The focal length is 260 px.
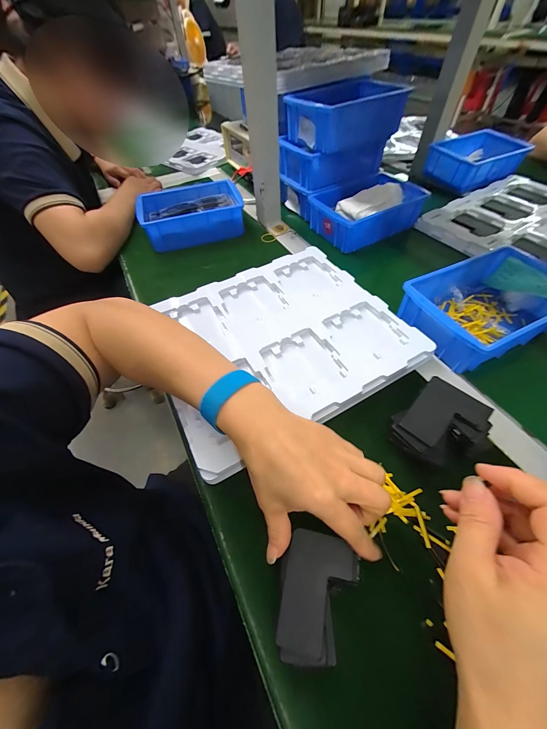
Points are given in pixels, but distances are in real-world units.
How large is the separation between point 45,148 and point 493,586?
79.3 cm

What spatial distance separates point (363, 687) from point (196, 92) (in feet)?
7.520

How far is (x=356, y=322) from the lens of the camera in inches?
15.28

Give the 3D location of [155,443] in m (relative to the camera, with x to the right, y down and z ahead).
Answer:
(-0.506, 0.338, 1.127)

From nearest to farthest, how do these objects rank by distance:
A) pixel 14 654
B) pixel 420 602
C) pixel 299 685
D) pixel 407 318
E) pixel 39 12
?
pixel 14 654 < pixel 299 685 < pixel 420 602 < pixel 407 318 < pixel 39 12

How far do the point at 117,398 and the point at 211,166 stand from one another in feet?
3.119

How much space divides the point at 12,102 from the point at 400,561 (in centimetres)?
89.4

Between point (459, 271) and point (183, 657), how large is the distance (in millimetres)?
550

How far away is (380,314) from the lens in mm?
381

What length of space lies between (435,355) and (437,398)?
11.0 cm

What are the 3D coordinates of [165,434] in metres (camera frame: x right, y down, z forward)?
(-0.468, 0.302, 1.139)

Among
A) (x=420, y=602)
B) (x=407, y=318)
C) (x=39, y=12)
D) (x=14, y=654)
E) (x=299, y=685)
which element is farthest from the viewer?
(x=39, y=12)

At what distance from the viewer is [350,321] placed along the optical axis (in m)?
0.387

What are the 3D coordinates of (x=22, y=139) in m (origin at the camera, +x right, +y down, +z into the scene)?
(-0.419, -0.376, 0.439)

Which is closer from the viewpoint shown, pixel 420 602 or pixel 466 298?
pixel 420 602

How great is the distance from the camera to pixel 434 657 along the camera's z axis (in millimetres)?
199

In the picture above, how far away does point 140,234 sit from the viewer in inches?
21.75

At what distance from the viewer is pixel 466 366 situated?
33.1 cm

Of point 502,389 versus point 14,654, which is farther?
point 502,389

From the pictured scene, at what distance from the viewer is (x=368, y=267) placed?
657mm

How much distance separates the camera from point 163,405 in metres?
1.161

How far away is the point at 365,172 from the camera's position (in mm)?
559
